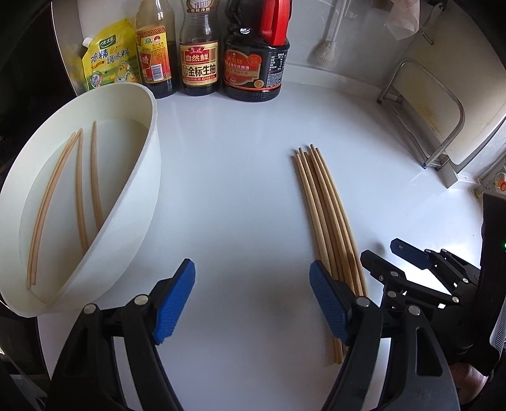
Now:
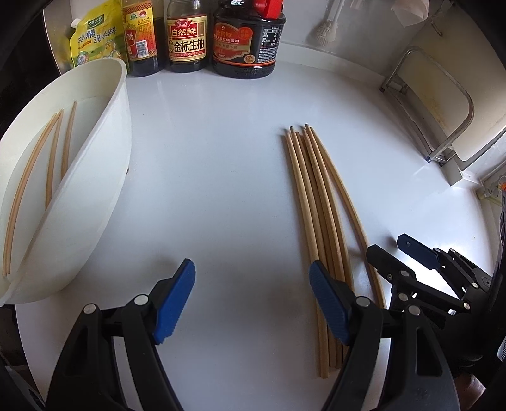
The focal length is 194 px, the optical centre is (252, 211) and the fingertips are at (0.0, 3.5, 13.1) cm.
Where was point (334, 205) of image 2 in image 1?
[339, 215]
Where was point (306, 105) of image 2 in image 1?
[310, 125]
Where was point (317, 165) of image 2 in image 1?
[324, 183]
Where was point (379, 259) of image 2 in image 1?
[371, 262]
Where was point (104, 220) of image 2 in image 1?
[141, 237]
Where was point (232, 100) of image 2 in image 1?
[245, 123]
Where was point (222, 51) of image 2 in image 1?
[233, 76]
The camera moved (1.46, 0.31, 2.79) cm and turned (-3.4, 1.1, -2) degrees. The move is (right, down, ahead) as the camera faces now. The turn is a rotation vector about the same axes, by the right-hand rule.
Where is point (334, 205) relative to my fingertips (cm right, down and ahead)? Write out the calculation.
Match in image 1: (339, 215)
Lens distortion: small
Corrected for the turn = (339, 215) rotated by (3.4, -1.1, 2) degrees = (335, 206)
Parallax in x = 335 - 334 = 1 px, too small to triangulate
Depth: about 16.2 cm
Right of the camera: about 7.3 cm
Down from the camera: about -0.6 cm
From the fingertips = (right, down, depth) - fingertips = (7.3, -0.6, 16.2) - (0.0, 3.5, 13.1) = (7.3, -4.1, 3.1) cm
Between the fingers? no
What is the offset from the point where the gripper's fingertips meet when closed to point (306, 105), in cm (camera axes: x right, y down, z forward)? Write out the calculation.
Match in image 1: (310, 125)
Lens distortion: too large to triangulate
Depth: about 22.8 cm
Right of the camera: about 7.3 cm
Down from the camera: about -14.5 cm
From the fingertips = (right, down, depth) - fingertips = (7.3, -14.5, 22.8) - (0.0, 3.5, 13.1) = (7.3, -18.0, 9.7) cm
Between the fingers? no
